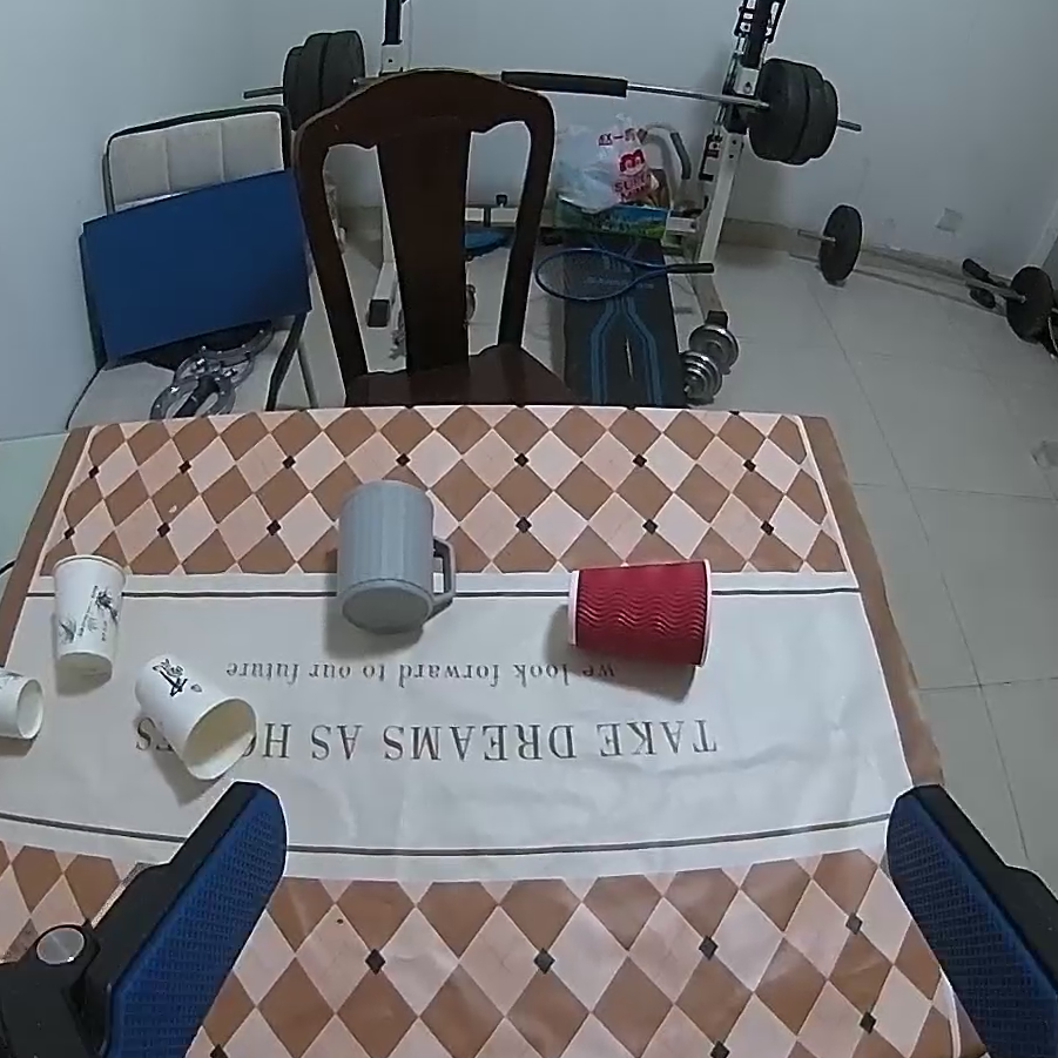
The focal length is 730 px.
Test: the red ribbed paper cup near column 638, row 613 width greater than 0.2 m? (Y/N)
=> N
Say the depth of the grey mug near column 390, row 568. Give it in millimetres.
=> Roughly 548 mm from the viewpoint.
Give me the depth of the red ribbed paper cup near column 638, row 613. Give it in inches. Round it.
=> It's roughly 22 in from the lens.
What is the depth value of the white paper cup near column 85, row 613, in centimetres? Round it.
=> Its depth is about 51 cm.
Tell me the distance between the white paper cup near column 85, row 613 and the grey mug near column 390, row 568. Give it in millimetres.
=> Just about 280 mm.
